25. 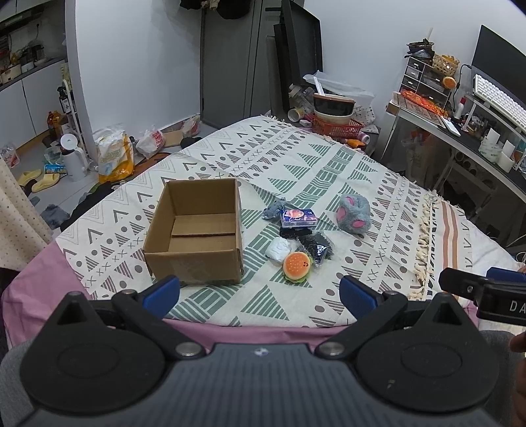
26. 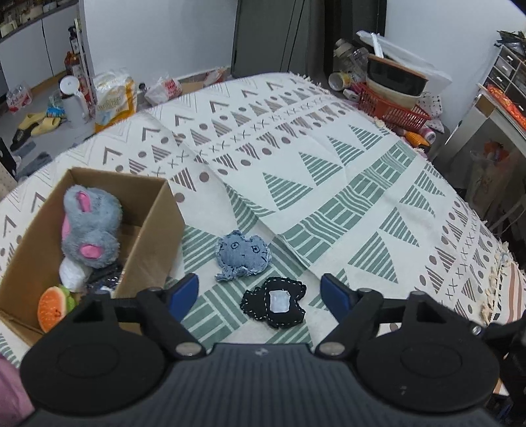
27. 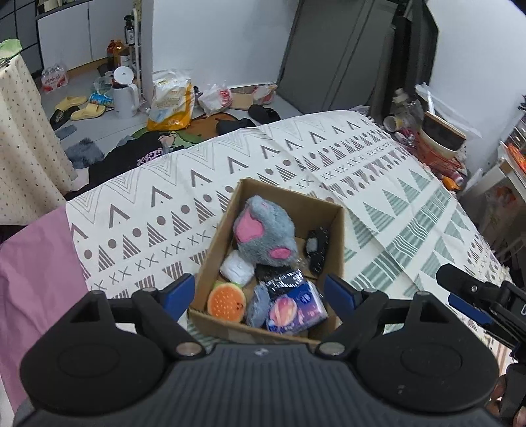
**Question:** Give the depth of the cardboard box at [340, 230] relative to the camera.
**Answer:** 11.9 inches

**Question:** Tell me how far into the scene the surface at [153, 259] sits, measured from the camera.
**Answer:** 12.9 inches

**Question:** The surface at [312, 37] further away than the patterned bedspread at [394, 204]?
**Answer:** yes

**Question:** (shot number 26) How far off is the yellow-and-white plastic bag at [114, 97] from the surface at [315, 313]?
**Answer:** 46.4 inches

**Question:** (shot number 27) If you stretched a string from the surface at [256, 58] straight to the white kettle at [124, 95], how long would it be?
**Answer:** 32.3 inches

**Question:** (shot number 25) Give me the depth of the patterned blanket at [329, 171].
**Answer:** 26.7 inches

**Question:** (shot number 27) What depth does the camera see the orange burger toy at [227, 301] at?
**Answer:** 11.0 inches

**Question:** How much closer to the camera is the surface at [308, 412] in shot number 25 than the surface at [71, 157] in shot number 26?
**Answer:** 11.9 inches

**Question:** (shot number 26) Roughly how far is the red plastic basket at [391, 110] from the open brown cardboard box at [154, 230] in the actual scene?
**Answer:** 21.5 inches

